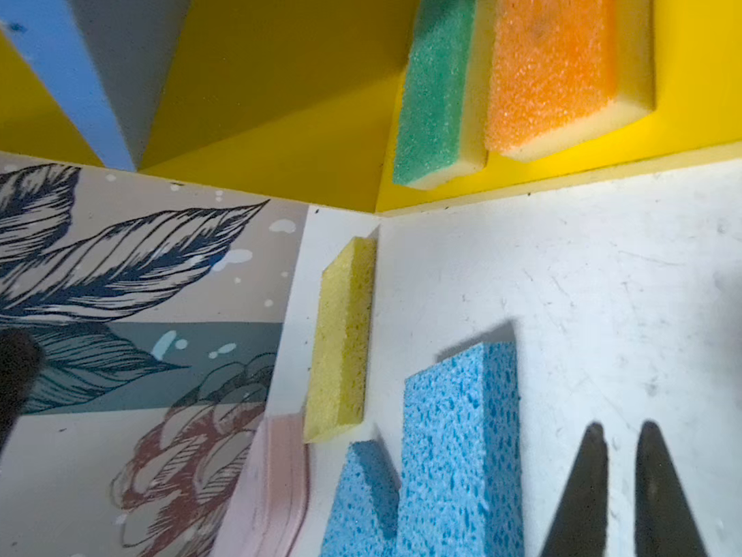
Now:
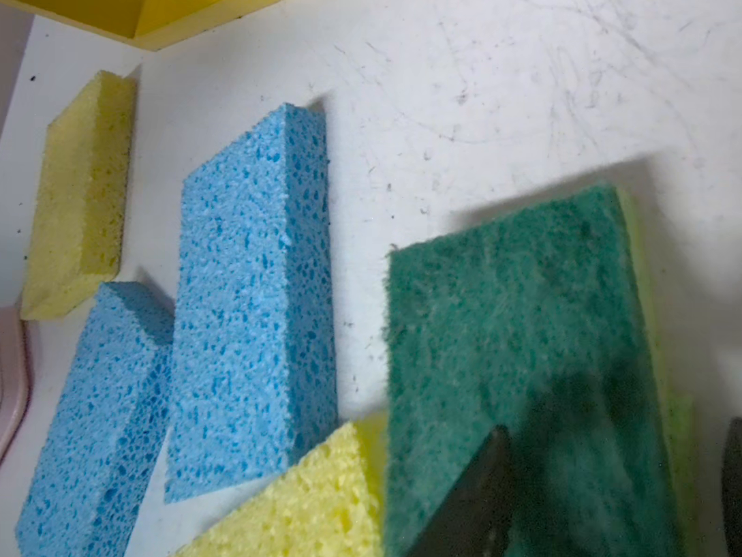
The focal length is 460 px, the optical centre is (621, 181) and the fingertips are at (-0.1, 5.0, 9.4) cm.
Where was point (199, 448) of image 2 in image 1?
out of view
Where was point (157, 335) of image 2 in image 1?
[386, 523]
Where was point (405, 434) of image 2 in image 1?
out of view
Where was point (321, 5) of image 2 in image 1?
[510, 218]
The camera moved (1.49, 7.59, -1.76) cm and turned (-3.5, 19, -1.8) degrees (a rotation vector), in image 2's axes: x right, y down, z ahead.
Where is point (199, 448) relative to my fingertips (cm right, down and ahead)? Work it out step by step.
Same point in image 1: out of view, so can't triangulate
Depth by eye ≈ 16.3 cm
Right of the camera ≈ -15.0 cm
Down from the camera ≈ 8.9 cm
Offset = (right, down, depth) - fingertips = (-15.0, 8.9, 16.3) - (-0.1, 5.0, 9.4) = (-14.9, 3.9, 6.9) cm
Between the fingers? no
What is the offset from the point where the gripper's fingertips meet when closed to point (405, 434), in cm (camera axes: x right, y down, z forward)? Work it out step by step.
Same point in image 1: out of view, so can't triangulate
Depth by eye ≈ 10.7 cm
Right of the camera ≈ -5.0 cm
Down from the camera ≈ 5.5 cm
Offset = (right, down, depth) - fingertips = (-5.0, 5.5, 10.7) - (-0.1, 5.0, 9.4) = (-4.9, 0.5, 1.3) cm
Between the fingers? maybe
